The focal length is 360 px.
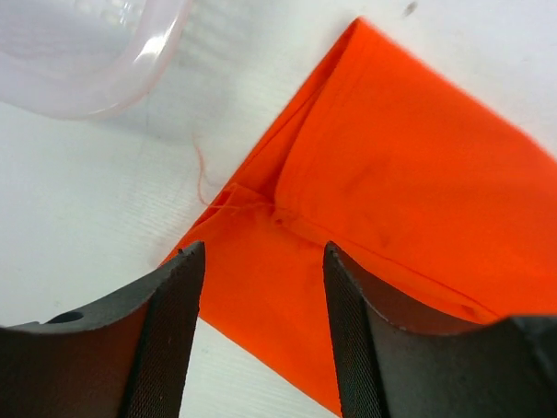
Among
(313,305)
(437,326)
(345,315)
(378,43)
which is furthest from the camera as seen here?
(313,305)

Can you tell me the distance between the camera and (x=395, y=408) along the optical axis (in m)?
0.067

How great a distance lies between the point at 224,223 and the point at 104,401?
0.547 feet

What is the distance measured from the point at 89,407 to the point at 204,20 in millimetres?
211

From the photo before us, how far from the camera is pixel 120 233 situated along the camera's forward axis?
0.239 m

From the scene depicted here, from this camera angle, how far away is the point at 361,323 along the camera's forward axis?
0.296 feet

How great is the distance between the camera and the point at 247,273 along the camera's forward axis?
0.240 meters

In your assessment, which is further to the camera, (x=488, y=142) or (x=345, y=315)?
(x=488, y=142)

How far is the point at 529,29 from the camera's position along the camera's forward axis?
8.60 inches

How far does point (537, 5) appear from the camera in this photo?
216 millimetres

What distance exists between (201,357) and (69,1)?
0.243 meters

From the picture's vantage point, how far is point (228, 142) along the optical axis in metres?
0.229

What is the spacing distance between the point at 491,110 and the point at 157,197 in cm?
22.1

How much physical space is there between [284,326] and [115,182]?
148mm

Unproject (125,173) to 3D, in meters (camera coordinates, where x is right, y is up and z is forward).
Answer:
(-0.099, 0.023, 0.232)

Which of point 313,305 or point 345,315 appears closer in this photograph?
point 345,315

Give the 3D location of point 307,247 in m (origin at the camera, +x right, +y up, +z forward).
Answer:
(0.019, -0.025, 0.237)

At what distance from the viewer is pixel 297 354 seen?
25.2 centimetres

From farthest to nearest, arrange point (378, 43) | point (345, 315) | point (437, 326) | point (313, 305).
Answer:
1. point (313, 305)
2. point (378, 43)
3. point (345, 315)
4. point (437, 326)

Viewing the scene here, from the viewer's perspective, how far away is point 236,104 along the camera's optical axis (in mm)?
224

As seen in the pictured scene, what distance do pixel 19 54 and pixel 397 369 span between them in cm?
26.2

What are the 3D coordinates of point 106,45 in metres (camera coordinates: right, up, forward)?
(-0.104, 0.098, 0.215)

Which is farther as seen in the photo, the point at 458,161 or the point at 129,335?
the point at 458,161
